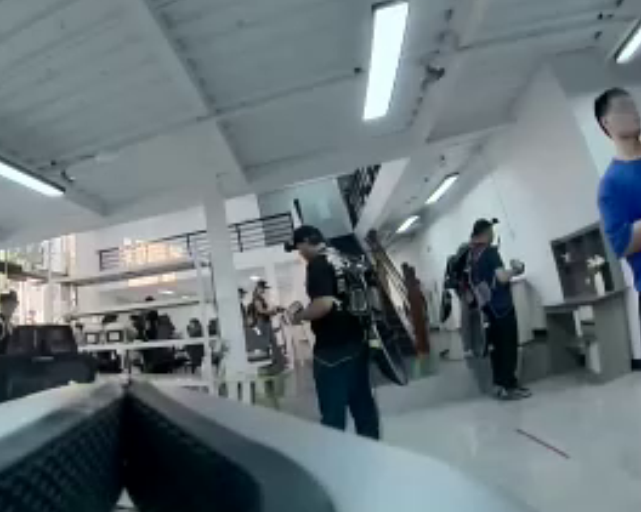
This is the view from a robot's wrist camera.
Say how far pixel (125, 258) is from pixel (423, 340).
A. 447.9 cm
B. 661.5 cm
A. 447.9 cm
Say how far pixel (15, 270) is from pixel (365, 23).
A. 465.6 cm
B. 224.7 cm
A. 465.6 cm
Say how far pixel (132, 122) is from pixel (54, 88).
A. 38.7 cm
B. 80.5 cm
B. 80.5 cm
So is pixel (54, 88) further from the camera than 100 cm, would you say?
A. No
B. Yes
B. Yes
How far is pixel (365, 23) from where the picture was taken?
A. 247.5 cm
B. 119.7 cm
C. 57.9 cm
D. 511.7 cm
A. 247.5 cm
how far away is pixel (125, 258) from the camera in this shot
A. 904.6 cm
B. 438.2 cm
B. 438.2 cm
